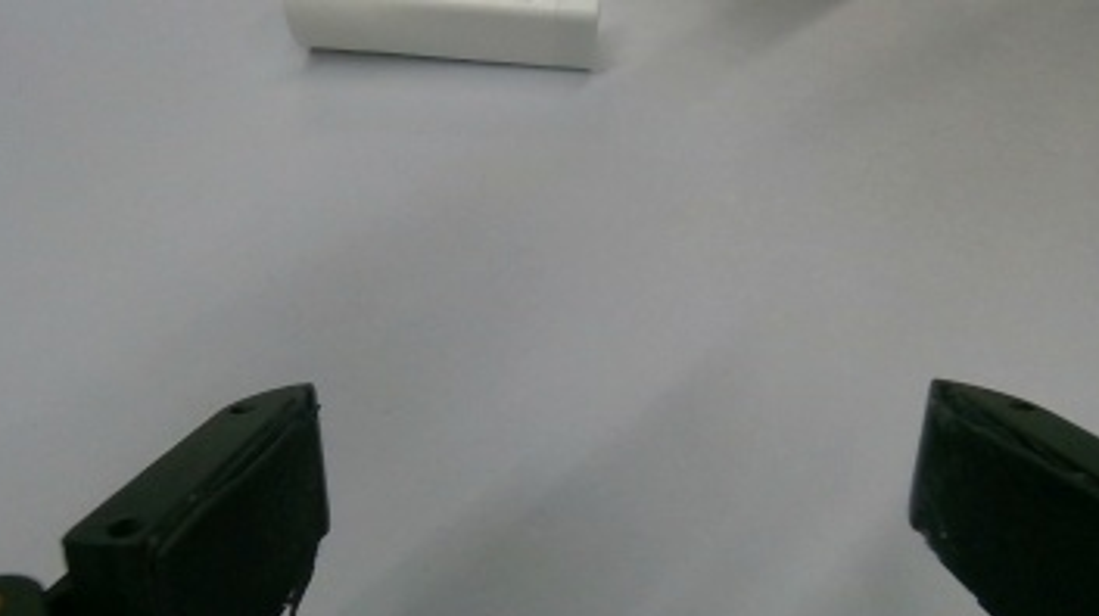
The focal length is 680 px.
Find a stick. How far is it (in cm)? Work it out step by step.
Pixel: (443, 35)
Endpoints: (294, 35), (599, 35)
Apparent span = 599 − 294 = 305 px
Physical span ≈ 8.8 cm
Distance from the camera = focal length × physical span ÷ apparent span = 680 × 8.8 ÷ 305 = 19.6 cm
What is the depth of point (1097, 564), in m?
0.066
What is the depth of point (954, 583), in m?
0.134
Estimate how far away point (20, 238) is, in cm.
17.3
